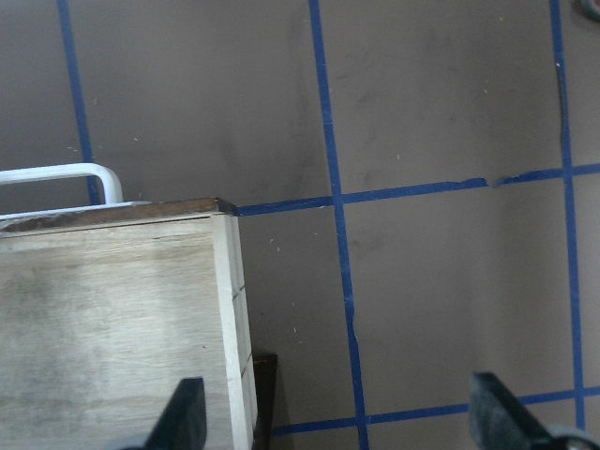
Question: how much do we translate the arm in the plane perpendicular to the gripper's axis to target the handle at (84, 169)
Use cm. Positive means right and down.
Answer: [-16.0, -8.2]

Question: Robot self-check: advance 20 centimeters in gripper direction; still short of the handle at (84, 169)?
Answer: nope

